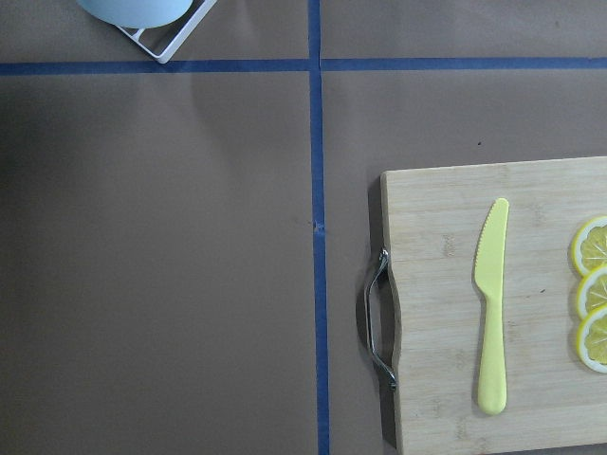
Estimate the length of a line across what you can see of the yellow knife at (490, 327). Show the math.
Real size ≈ 16.9 cm
Endpoints: (489, 413), (492, 207)
Apparent size = √((492 − 489)² + (413 − 207)²) = 206 px
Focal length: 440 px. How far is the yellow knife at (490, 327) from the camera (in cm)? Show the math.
Distance from the camera = focal length × real size / apparent size = 440 × 16.9 / 206 = 36.1 cm
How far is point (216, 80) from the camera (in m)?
0.361
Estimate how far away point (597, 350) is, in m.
0.363
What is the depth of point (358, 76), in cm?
36.6
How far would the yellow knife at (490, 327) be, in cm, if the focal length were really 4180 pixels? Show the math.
Distance from the camera = focal length × real size / apparent size = 4180 × 16.9 / 206 = 342.9 cm
